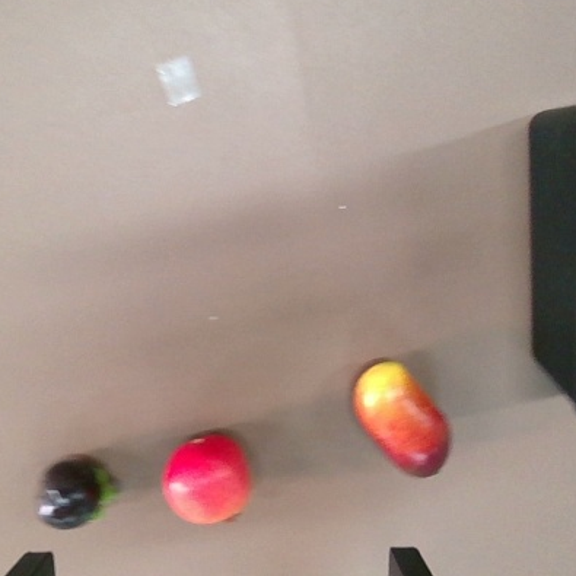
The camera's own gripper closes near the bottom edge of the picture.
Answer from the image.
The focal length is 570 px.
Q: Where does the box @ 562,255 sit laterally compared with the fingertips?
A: Right by 24.3 centimeters.
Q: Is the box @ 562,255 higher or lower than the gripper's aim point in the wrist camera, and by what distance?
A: Up by 11.0 centimeters.
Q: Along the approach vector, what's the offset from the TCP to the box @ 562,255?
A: About 28.2 centimeters.
